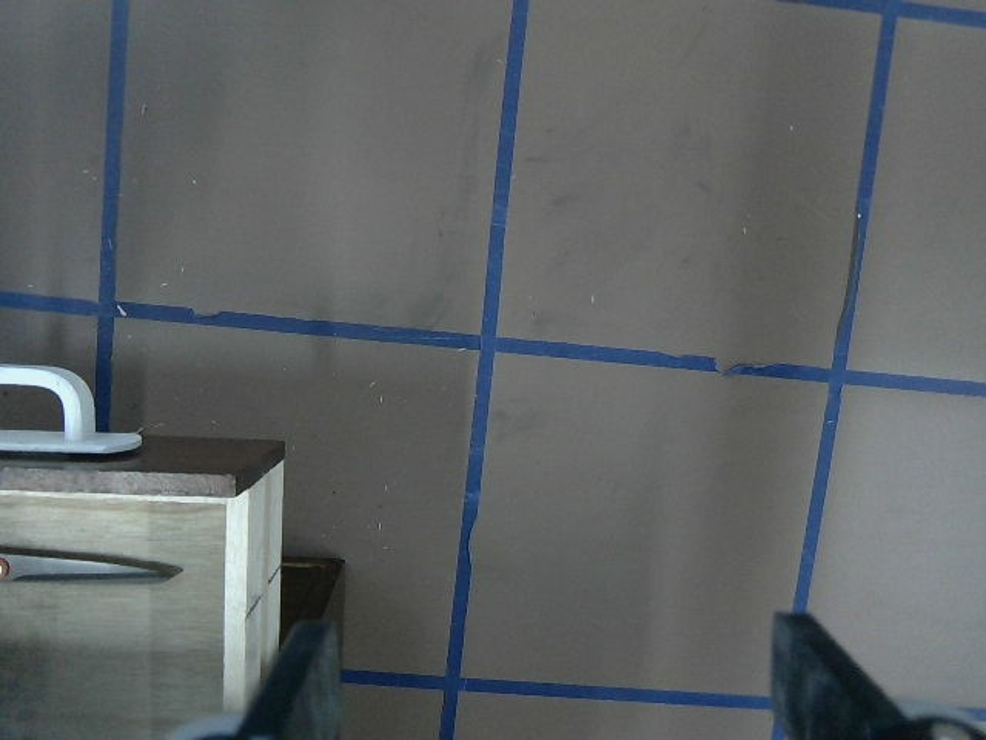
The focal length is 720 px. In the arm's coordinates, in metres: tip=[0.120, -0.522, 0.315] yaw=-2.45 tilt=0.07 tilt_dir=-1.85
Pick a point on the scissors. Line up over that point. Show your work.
Scissors: at (22, 563)
Where the gripper would land: (491, 429)
Offset right in the picture ≈ -0.236 m
Offset up in the picture ≈ -0.040 m
Picture right, in the arm's axes = (cos(yaw), sin(yaw)) = (cos(-2.45), sin(-2.45)) = (-0.770, -0.638)
Picture up, in the arm's axes = (-sin(yaw), cos(yaw)) = (0.638, -0.770)
Move = offset right × picture right + offset up × picture up = -0.236 × (-0.770, -0.638) + (-0.040) × (0.638, -0.770) = (0.156, 0.181) m
Goal = tip + move = (0.120, -0.522) + (0.156, 0.181) = (0.276, -0.341) m
Length of the move = √(0.156² + 0.181²) = 0.239 m
Lined up to begin with (within 0.02 m)? 0.239 ≥ 0.02, so no
